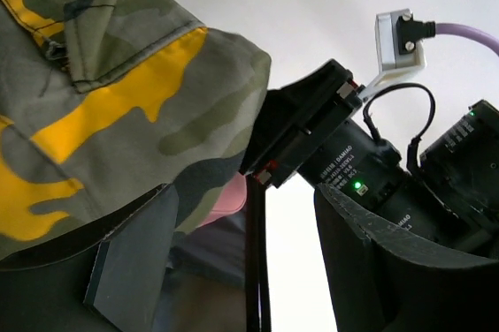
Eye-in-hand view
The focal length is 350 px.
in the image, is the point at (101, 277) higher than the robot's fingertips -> no
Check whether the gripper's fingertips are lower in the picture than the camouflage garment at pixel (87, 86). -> yes
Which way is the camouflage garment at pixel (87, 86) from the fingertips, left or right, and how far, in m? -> left by 0.093 m
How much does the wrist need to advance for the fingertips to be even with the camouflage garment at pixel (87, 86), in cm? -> 7.4 cm
